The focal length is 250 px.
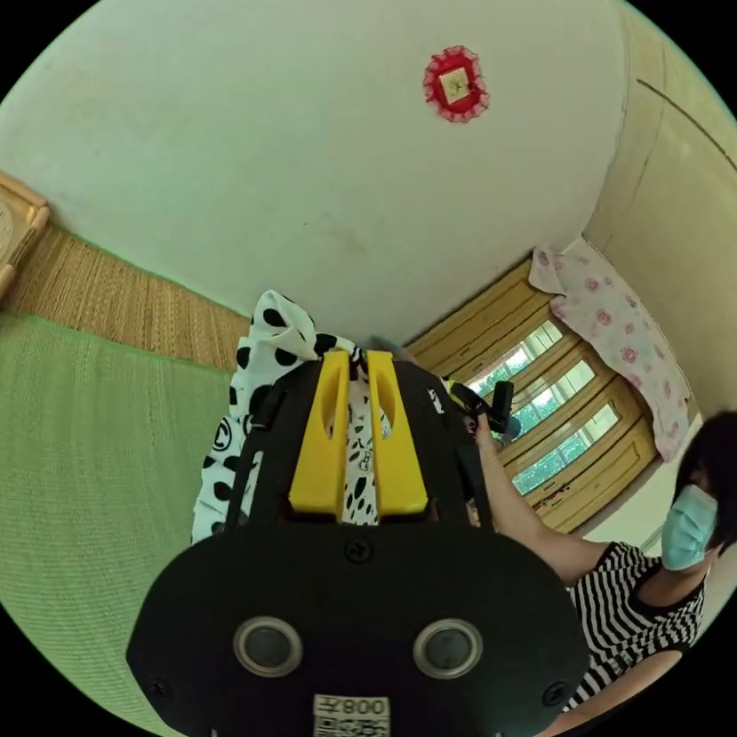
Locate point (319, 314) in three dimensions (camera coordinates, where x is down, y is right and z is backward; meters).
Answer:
(-0.299, -0.269, -1.343)

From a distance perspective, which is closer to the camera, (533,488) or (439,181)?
(439,181)

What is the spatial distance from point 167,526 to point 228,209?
2.869 ft

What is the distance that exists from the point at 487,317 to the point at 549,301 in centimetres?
59.9

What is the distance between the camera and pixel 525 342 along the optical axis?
1.903 metres

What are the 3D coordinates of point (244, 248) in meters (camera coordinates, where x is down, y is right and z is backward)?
(-0.437, -0.450, -0.781)

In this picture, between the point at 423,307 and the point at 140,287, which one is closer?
the point at 140,287

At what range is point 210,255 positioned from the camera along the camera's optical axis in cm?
72.3

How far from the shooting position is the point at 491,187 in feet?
3.458

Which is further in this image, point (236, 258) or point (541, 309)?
point (541, 309)

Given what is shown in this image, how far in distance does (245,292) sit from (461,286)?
1628mm

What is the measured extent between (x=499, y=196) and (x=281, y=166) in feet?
4.058

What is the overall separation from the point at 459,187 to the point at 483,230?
478mm

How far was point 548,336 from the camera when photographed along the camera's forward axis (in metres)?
1.830

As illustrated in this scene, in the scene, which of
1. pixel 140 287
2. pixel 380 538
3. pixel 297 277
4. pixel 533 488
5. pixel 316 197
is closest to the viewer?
pixel 380 538

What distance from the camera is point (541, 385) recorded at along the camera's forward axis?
1.805 m

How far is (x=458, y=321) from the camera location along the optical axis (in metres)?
2.136

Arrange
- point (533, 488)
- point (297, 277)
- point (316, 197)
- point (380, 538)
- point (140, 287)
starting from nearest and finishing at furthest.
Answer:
1. point (380, 538)
2. point (140, 287)
3. point (316, 197)
4. point (297, 277)
5. point (533, 488)

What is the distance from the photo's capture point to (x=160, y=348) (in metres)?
0.552

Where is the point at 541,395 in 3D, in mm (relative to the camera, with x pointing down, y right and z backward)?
(231, 1454, -1805)

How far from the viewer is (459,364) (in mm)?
2048

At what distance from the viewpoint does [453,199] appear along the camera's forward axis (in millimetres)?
1049

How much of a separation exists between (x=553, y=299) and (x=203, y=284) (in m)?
2.467
